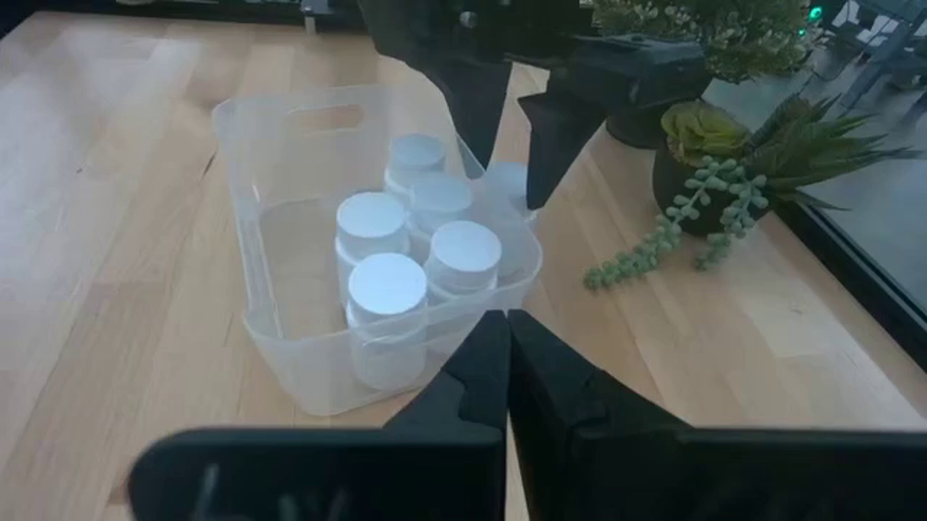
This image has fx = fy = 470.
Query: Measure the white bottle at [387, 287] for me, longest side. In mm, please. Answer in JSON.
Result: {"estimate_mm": 70}
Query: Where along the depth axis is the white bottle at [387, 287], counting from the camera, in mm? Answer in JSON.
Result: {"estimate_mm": 211}
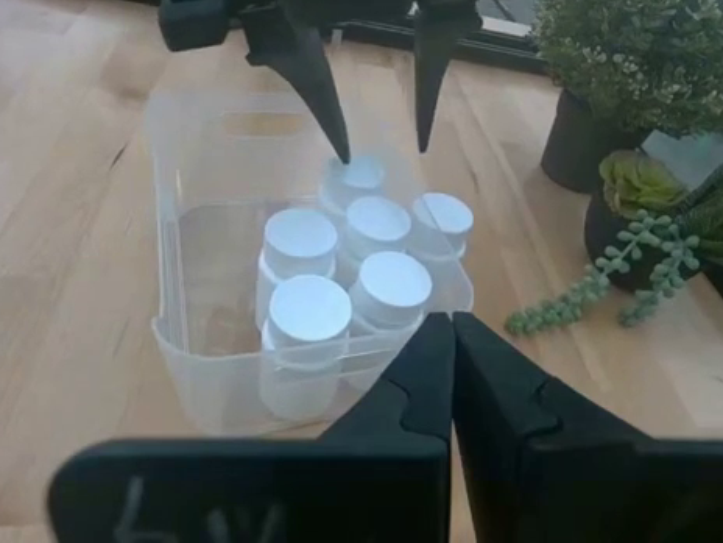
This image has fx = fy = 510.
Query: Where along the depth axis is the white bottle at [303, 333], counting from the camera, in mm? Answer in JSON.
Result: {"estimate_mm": 208}
